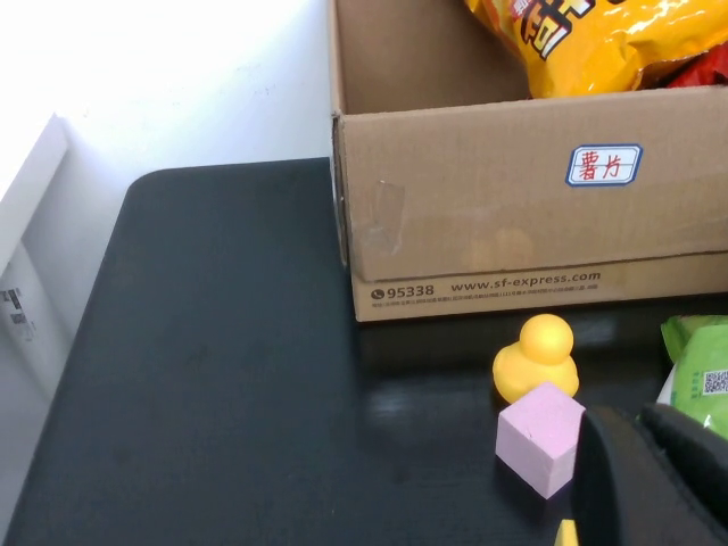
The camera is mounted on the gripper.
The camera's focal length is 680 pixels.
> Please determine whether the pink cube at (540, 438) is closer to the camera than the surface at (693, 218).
yes
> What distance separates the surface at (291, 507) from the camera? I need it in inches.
13.7 inches
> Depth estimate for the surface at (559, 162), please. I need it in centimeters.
36.6 centimeters
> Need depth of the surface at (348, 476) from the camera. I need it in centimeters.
35.9 centimeters
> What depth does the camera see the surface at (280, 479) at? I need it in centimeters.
35.9 centimeters
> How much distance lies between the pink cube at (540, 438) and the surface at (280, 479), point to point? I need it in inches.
5.3 inches
